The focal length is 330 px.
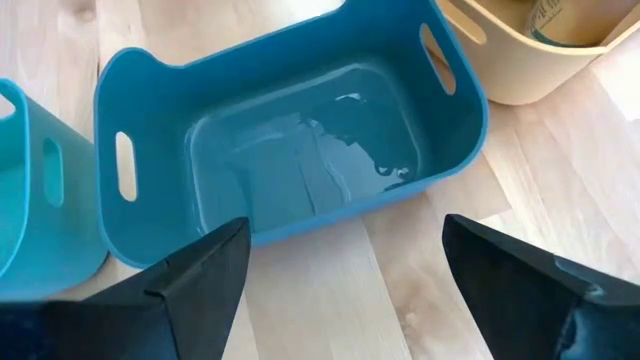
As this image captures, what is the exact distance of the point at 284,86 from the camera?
262 millimetres

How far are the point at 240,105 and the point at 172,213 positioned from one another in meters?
0.101

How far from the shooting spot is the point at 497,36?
6.71 inches

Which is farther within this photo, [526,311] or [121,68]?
[121,68]

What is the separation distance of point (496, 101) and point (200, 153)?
22.5 centimetres

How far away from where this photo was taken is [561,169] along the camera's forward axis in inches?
8.40

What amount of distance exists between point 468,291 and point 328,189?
14.8cm

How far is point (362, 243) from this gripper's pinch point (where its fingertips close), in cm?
11.7

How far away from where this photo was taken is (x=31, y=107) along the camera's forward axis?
206 mm

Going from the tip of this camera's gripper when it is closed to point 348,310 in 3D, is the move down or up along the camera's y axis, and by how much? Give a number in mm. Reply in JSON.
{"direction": "down", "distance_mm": 66}

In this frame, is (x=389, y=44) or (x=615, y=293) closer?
(x=615, y=293)

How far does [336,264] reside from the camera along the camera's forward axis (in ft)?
0.722

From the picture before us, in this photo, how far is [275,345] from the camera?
211 millimetres

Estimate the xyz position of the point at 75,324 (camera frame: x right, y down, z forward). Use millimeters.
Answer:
(-29, 17, 38)

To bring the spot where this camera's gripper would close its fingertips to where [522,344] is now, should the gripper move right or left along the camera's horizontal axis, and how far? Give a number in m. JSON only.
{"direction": "right", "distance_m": 0.036}

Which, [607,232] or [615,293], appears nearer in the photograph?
[615,293]

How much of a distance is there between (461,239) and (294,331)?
6.03 inches

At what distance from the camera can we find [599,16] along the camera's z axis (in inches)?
7.53

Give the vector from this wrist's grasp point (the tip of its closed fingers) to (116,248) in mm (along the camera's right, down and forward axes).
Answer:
(-110, 15, 49)

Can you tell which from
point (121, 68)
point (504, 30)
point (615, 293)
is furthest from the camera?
point (121, 68)

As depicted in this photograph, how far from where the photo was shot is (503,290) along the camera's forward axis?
0.257 feet

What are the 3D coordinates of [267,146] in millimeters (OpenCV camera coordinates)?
(-40, -26, 253)

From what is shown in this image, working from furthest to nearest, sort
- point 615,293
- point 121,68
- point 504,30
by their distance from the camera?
point 121,68
point 504,30
point 615,293

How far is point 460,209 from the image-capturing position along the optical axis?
0.713 feet

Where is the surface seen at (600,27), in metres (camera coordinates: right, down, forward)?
(0.173, -0.094, 0.198)

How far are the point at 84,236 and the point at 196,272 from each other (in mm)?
204

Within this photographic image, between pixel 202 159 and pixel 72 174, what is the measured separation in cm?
8.7
